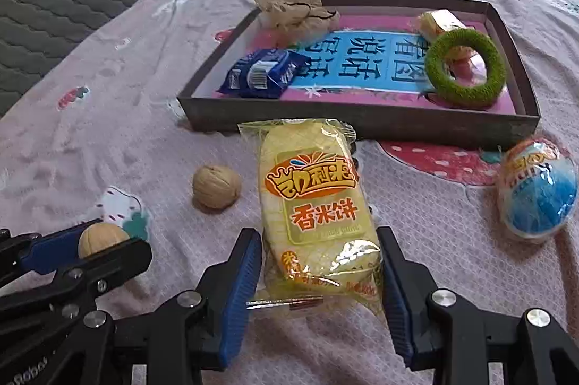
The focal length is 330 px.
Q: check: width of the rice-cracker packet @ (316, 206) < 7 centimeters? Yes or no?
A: Yes
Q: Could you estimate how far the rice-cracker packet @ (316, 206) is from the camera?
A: 11.3 centimeters
